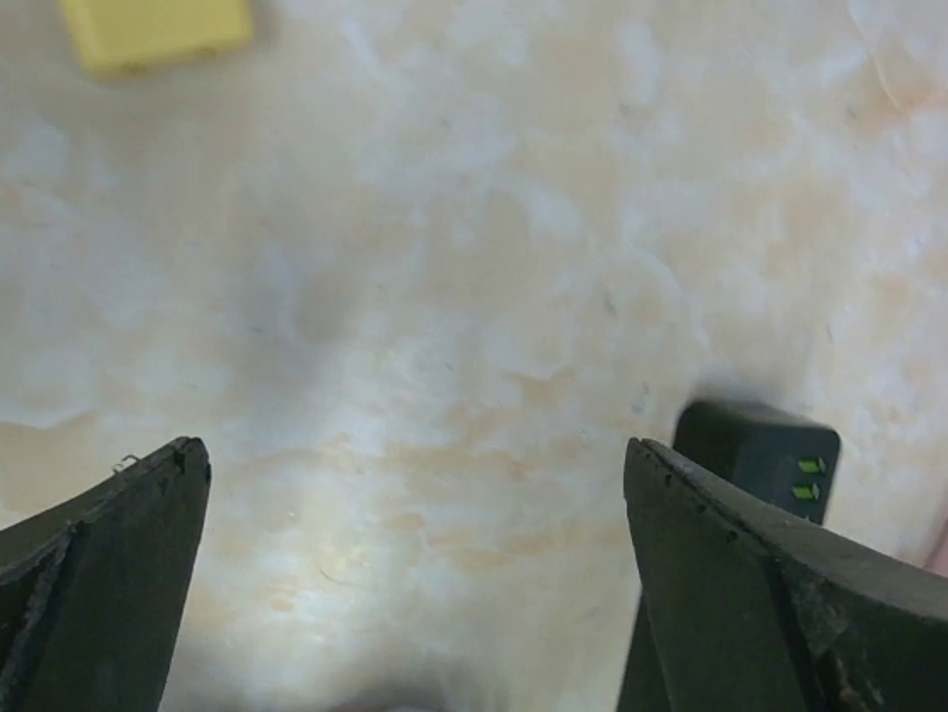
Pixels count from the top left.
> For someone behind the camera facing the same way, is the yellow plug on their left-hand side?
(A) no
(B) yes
(B) yes
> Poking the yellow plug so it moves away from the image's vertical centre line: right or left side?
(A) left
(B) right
(B) right
